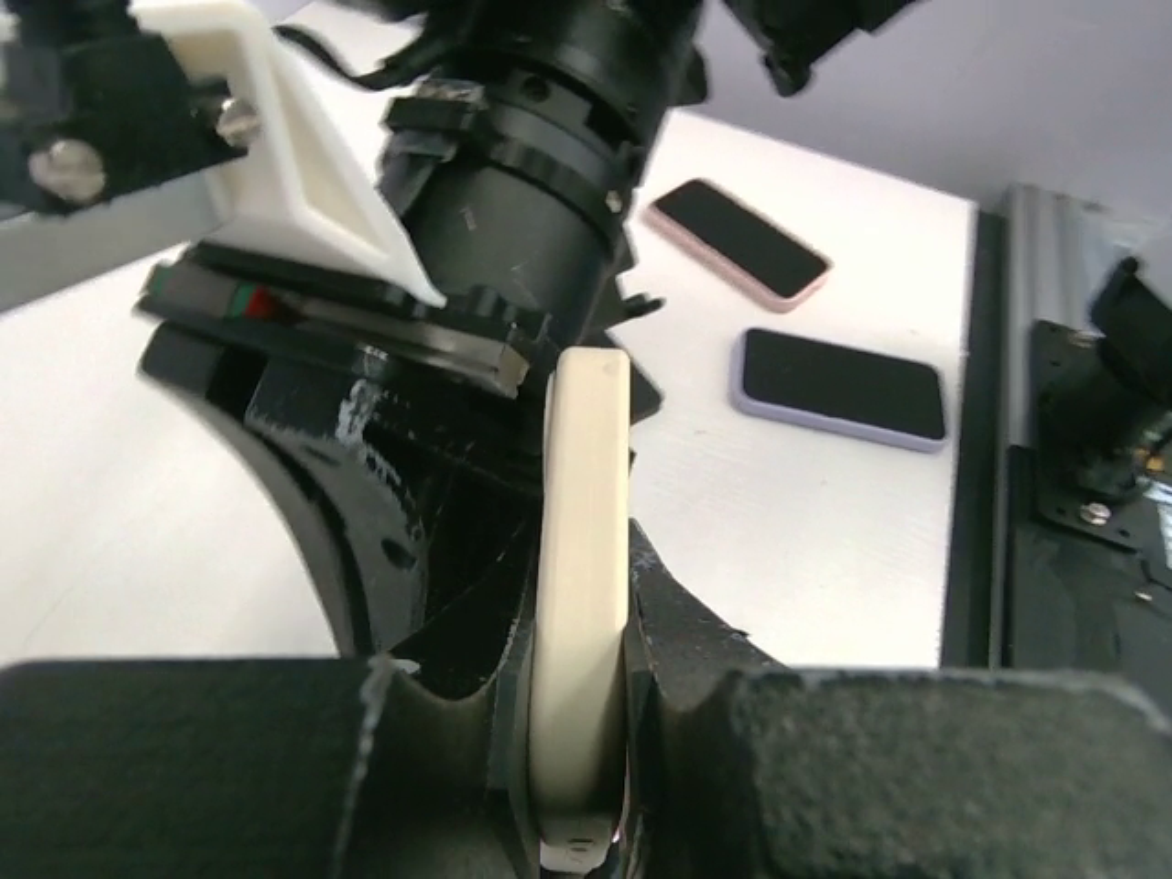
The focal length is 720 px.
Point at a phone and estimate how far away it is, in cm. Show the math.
Pixel: (759, 257)
Edges: (662, 196), (812, 292)
Size in the image = sqrt((812 - 662)^2 + (292 - 196)^2) = 178 px
Actual size: about 15.0 cm
Depth = focal length * actual size / size in the image = 720 * 15.0 / 178 = 60.7 cm
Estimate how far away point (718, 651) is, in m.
0.08
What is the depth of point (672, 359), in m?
0.51
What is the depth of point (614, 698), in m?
0.09
